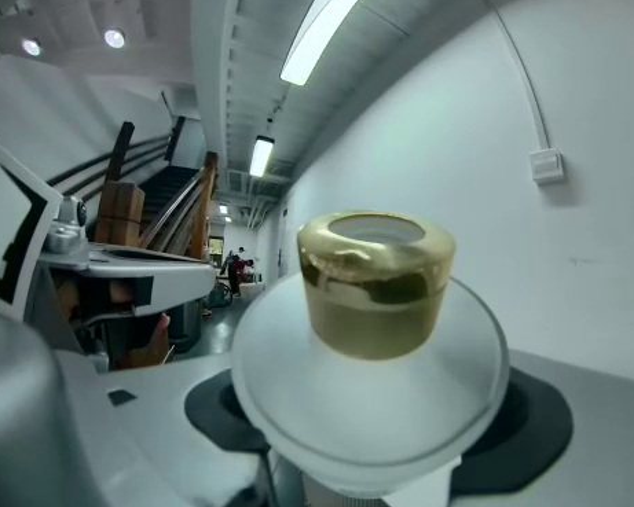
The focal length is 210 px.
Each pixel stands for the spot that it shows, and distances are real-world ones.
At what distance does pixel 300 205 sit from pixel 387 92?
1745mm

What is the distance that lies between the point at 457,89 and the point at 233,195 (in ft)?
14.158

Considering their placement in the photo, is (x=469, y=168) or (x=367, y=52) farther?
(x=367, y=52)

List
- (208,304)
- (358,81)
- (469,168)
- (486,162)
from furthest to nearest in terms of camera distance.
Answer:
(208,304), (358,81), (469,168), (486,162)

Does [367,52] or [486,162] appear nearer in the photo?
[486,162]

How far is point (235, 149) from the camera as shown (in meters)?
2.870

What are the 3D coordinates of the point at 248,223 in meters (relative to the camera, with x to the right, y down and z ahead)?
(-1.569, -0.663, 4.740)

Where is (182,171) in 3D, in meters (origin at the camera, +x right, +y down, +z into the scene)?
(-2.633, -1.487, 3.641)

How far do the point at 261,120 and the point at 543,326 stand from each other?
282.3 centimetres

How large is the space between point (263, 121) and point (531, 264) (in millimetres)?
2705

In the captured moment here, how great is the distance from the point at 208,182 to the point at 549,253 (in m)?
3.126

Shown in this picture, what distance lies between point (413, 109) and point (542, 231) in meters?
0.880

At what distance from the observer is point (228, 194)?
4144mm

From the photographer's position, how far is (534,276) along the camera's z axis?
373 mm

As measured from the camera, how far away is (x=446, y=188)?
675mm

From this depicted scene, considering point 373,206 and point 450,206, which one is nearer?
point 450,206

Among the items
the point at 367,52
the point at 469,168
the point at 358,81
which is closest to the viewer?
the point at 469,168

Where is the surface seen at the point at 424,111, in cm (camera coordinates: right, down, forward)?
(49.0, -69.5, 78.1)

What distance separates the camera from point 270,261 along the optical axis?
14.083 ft

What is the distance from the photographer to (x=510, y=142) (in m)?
0.418

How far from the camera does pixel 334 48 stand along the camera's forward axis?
1145 millimetres

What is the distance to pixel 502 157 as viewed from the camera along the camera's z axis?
1.482ft

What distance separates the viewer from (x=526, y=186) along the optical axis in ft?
1.278
